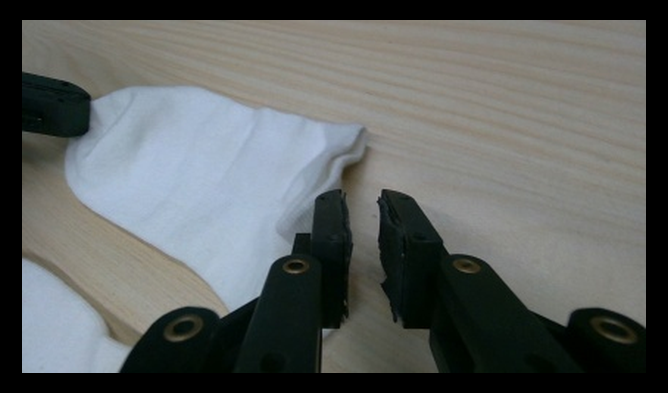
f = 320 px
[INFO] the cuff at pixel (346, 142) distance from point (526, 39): 107 millimetres.
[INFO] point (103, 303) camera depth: 134 millimetres.
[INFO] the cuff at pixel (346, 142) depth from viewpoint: 123 millimetres.
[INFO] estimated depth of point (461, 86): 147 millimetres.
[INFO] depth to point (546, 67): 143 millimetres.
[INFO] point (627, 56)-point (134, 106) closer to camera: Point (627, 56).
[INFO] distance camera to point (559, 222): 114 millimetres.
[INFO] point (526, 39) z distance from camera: 152 millimetres.
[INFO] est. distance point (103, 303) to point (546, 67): 220 millimetres.
